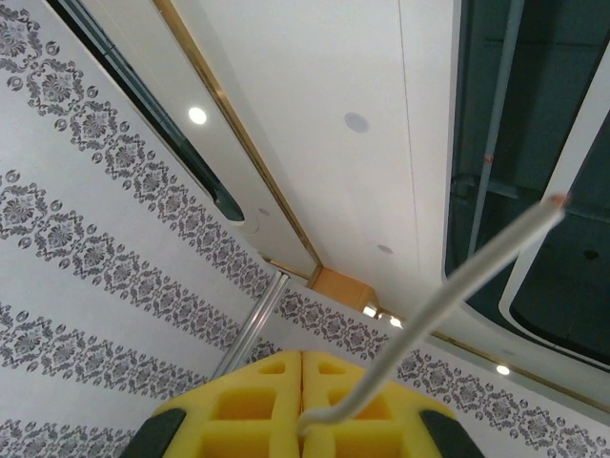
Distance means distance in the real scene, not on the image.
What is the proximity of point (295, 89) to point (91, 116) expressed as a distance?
1.726 m

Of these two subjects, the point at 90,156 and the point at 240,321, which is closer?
the point at 90,156

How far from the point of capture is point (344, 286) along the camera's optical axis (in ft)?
14.382

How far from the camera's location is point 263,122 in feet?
8.161

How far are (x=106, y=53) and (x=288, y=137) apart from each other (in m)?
1.528

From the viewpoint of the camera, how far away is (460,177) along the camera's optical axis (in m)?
2.227

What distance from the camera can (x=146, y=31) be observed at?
7.476 ft

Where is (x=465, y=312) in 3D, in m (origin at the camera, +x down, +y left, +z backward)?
(0.748, -1.557, -3.479)

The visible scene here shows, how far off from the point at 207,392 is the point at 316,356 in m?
0.027

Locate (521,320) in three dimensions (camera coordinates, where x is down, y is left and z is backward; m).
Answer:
(0.727, -1.846, -3.073)

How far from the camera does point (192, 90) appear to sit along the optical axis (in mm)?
2598

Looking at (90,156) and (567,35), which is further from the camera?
(567,35)

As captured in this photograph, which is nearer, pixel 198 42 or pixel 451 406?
pixel 451 406

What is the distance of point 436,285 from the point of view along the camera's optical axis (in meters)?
3.361

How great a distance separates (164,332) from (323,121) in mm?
1739

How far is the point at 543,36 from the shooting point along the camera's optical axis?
1.410 m

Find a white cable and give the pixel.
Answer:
(449, 281)

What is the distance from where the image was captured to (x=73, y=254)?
1.632 ft
